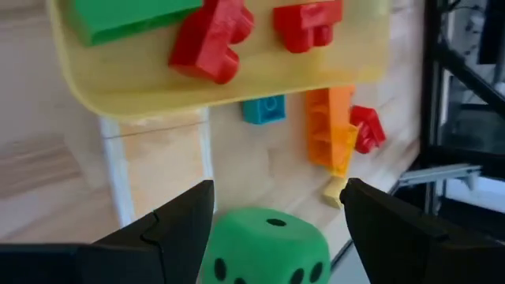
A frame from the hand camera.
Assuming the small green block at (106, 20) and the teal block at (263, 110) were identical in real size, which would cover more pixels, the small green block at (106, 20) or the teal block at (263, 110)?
the small green block

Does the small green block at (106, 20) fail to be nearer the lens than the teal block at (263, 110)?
no

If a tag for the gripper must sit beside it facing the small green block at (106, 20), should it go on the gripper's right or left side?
left

